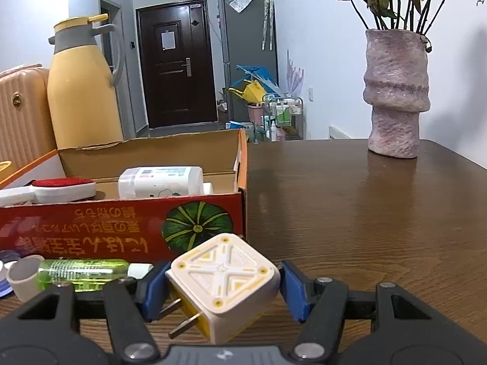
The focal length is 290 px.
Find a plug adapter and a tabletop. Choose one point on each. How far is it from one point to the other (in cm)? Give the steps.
Plug adapter: at (221, 285), depth ≈ 11.5 cm
Tabletop: at (400, 228), depth ≈ 27.2 cm
Difference in the image plane ≈ 19.1 cm
Depth difference = 27.2 − 11.5 = 15.7 cm
Straight-line distance = √(difference in the image plane² + depth difference²) = √(19.1² + 15.7²) = 24.7 cm
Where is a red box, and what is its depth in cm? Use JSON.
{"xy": [101, 228], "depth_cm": 23.5}
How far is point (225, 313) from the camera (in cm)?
10.4
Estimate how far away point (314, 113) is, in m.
1.718
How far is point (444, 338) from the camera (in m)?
0.049
